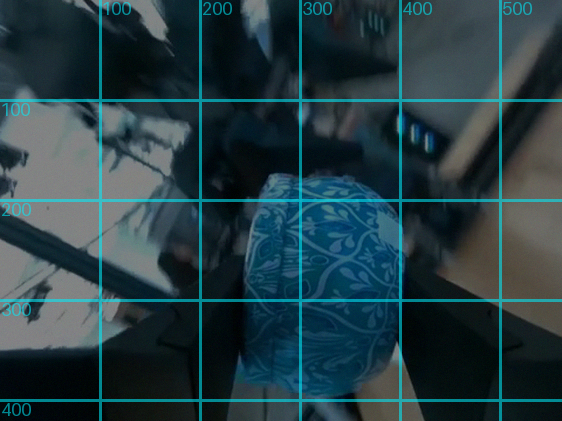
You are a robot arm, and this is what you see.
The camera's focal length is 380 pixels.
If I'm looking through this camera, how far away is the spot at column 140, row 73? 257 millimeters
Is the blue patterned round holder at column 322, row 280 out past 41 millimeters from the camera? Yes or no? Yes
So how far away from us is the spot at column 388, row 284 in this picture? 88 millimeters
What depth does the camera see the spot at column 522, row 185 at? 553 millimeters
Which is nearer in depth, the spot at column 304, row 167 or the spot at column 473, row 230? The spot at column 304, row 167
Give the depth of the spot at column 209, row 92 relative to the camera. 260 millimeters
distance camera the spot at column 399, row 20 4660 millimeters
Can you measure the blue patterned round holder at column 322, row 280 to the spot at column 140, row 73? 228 millimeters
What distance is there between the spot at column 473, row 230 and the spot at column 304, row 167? 477 millimeters
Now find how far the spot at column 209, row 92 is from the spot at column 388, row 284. 212 millimeters
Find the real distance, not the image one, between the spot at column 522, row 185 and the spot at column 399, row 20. 4845 millimeters
